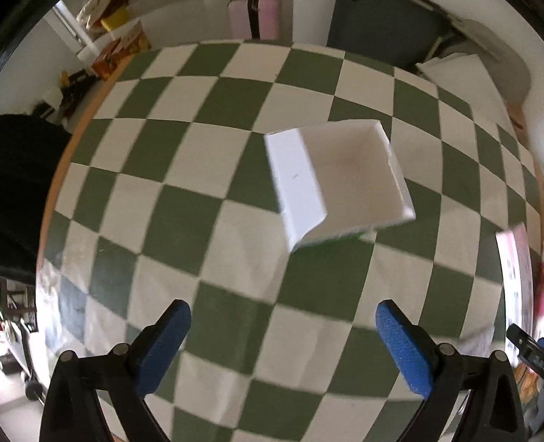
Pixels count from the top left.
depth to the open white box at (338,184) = 0.21 m
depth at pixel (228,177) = 0.21 m
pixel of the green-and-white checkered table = (221,191)
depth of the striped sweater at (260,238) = no striped sweater in view
